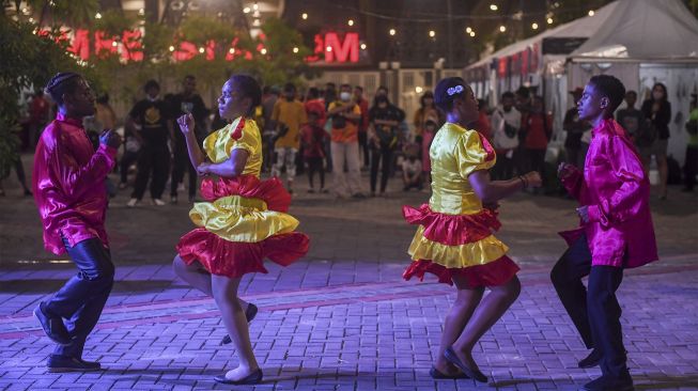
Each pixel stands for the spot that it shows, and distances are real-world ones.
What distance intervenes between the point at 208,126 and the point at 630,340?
15092mm

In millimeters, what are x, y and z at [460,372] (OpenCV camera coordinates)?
(601, 956, 6852)

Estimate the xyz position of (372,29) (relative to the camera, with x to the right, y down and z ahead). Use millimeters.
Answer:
(1048, -7405, 56469)

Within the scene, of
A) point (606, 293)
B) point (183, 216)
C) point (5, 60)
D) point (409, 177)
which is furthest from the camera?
point (409, 177)

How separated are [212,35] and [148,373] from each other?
32.4 meters

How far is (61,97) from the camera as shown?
7.17 metres

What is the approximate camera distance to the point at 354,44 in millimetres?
56125

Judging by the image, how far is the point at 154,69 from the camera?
33.6m

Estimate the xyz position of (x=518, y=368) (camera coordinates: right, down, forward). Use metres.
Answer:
(0.96, 0.98, 7.18)

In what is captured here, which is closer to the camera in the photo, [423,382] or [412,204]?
[423,382]

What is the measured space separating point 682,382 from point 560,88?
16.2 metres

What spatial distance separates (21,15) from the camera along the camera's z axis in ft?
43.4

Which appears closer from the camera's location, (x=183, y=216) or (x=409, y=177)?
(x=183, y=216)

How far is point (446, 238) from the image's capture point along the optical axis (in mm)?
6676

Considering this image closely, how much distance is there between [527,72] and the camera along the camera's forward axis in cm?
2603

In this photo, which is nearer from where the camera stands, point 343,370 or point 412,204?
point 343,370

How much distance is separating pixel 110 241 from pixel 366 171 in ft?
64.5

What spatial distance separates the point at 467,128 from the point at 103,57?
1048 inches

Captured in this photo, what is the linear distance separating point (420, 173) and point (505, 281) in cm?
1498

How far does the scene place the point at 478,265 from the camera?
261 inches

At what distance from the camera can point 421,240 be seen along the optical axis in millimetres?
6797

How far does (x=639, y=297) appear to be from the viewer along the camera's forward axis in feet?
32.0

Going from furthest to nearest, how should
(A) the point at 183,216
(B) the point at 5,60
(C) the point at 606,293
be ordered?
1. (A) the point at 183,216
2. (B) the point at 5,60
3. (C) the point at 606,293
